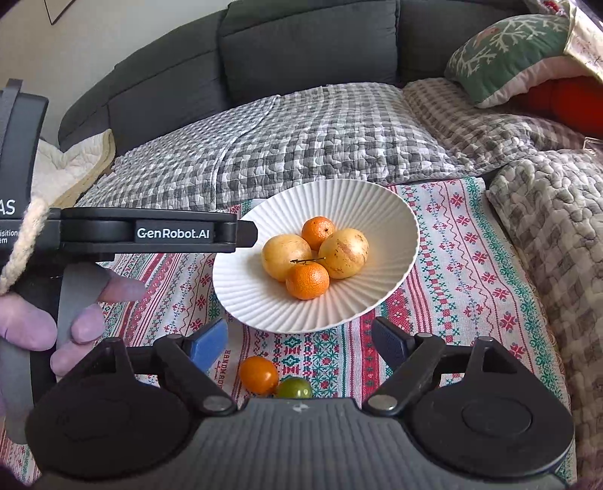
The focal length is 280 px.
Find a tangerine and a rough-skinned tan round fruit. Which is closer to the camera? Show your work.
Tangerine: at (317, 228), depth ≈ 28.9 cm
Rough-skinned tan round fruit: at (344, 250), depth ≈ 24.4 cm
Comparison: 24.4 < 28.9
Closer to the camera: rough-skinned tan round fruit
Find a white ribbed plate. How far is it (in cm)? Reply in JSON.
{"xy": [250, 295], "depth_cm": 26.6}
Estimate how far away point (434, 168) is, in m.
0.311
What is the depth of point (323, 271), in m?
0.247
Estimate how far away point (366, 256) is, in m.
0.253
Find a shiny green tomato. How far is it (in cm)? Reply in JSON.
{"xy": [292, 386], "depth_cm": 19.4}
